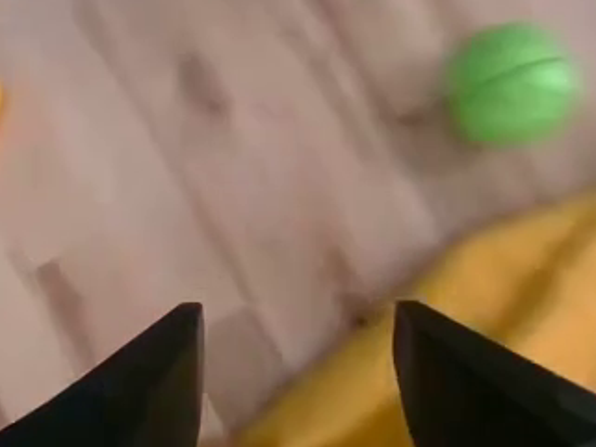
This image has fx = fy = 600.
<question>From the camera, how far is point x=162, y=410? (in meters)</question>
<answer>Its depth is about 0.073 m.</answer>
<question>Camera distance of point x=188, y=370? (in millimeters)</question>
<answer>That's 88 mm.</answer>
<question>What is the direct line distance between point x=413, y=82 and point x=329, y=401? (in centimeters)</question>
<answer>Around 15.0 cm.</answer>
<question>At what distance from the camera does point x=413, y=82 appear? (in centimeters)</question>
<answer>It's roughly 28.6 cm from the lens.</answer>
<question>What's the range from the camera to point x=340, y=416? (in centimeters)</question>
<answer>Its depth is about 26.2 cm.</answer>
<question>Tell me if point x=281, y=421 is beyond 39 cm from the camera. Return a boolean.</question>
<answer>False</answer>
